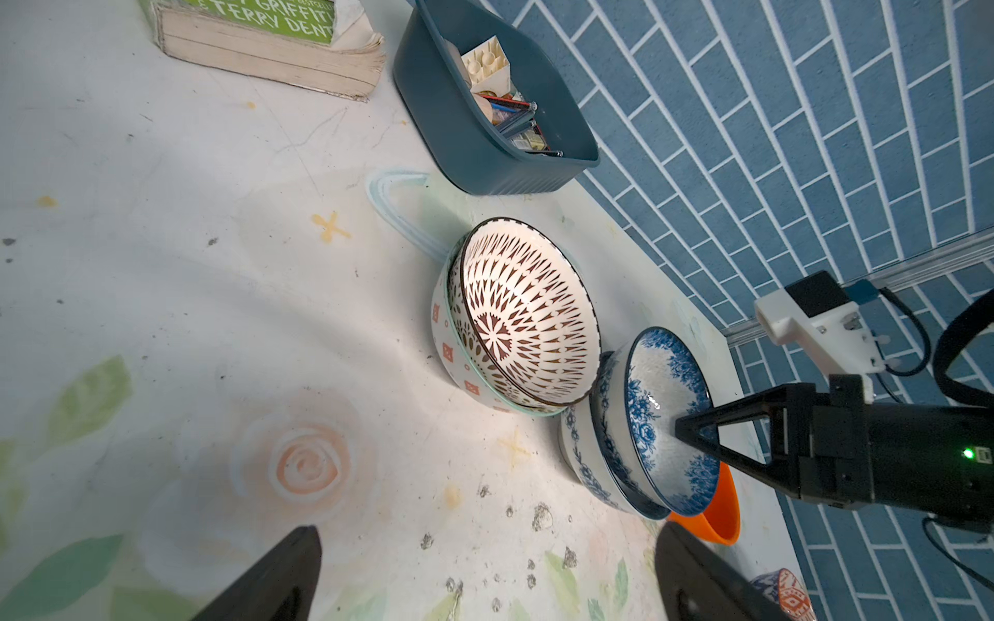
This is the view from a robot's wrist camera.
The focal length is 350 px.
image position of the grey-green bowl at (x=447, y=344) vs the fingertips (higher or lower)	higher
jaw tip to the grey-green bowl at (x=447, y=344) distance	107 mm
